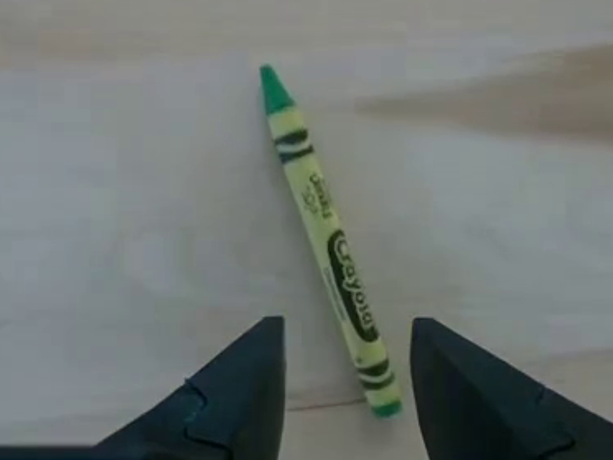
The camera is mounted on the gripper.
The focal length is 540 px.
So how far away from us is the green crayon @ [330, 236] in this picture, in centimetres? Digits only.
13.3
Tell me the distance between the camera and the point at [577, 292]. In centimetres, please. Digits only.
14.9
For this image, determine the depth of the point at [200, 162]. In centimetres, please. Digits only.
13.7
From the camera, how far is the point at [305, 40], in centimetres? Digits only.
13.7
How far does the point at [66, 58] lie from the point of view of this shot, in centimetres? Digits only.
13.3
